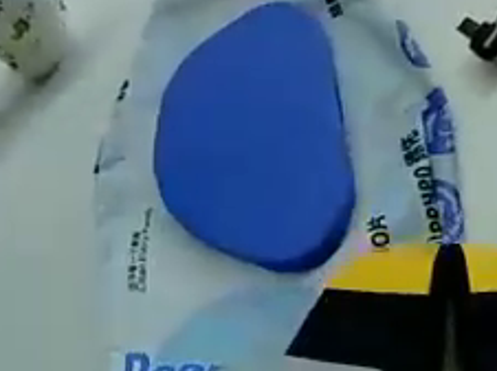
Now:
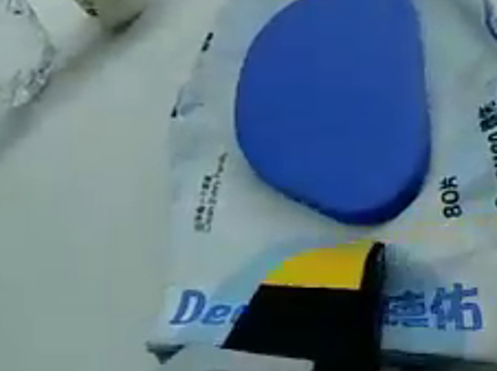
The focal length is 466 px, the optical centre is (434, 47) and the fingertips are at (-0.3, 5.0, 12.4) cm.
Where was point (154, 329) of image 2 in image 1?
out of view
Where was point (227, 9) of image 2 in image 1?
[142, 53]
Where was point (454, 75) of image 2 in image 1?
[372, 105]
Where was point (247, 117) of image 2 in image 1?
[167, 168]
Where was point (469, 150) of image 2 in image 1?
[395, 187]
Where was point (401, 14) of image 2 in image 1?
[313, 43]
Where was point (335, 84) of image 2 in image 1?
[252, 125]
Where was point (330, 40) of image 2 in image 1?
[245, 78]
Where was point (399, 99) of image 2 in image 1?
[316, 137]
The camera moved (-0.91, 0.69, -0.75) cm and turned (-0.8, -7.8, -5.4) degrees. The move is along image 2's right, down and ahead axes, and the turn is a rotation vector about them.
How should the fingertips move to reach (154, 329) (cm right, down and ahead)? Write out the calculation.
Match in image 1: out of view, so can't triangulate
Depth ≈ 11.7 cm
Right of the camera ≈ -9.7 cm
Down from the camera ≈ 9.8 cm
From the fingertips = (right, down, depth) − fingertips = (-9.7, 9.8, 11.7) − (-0.3, 5.0, 12.4) = (-9.4, 4.8, -0.7) cm
Between the fingers? no
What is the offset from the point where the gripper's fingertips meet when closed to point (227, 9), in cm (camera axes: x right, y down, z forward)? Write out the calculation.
Match in image 1: (142, 53)
Lens distortion: noticeable, but triangulation still works here
Without the rotation = (142, 53) rotated by (0.8, 7.8, 5.4) degrees = (225, 24)
Shift in y = 24 − 9 = 15 px
Pixels from centre = 24 − 47 = -23 px
Depth = (focal length × move down − pixels from centre × move ahead) / shift = (466 × 0.69 − (-23) × (-0.75)) / 15 = (321.54 − 17.25) / 15 = 304.29 / 15 = 20.3 cm
Right of the camera ≈ -9.7 cm
Down from the camera ≈ -1.8 cm
From the fingertips = (right, down, depth) − fingertips = (-9.7, -1.8, 20.3) − (-0.3, 5.0, 12.4) = (-9.4, -6.8, 7.9) cm
Between the fingers? no
